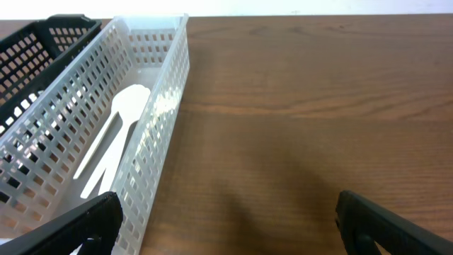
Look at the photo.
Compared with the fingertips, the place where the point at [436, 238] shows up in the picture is lower.
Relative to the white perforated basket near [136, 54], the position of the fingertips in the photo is lower.
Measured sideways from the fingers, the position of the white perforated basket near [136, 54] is 15.4 cm to the left.
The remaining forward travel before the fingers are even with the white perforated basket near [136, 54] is 33.6 cm.
